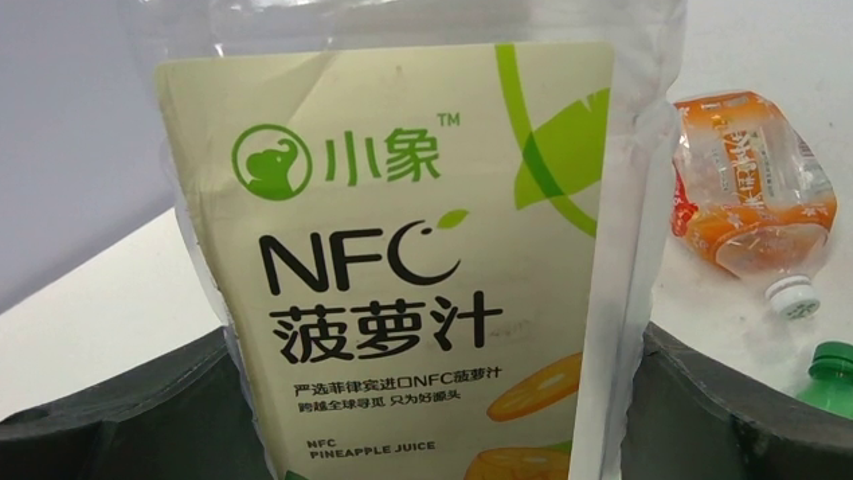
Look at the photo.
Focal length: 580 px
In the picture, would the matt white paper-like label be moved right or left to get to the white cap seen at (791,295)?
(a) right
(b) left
a

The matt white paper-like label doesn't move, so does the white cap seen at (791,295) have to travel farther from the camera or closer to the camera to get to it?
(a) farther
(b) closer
b

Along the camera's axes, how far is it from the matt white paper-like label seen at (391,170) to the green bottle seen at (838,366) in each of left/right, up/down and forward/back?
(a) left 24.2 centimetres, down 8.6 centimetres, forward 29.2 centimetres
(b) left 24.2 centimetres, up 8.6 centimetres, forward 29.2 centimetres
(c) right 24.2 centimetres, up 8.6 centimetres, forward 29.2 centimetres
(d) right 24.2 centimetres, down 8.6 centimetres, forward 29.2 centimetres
d

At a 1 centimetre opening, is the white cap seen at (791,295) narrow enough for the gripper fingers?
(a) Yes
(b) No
b

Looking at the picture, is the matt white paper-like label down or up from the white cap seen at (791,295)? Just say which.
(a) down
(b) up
b

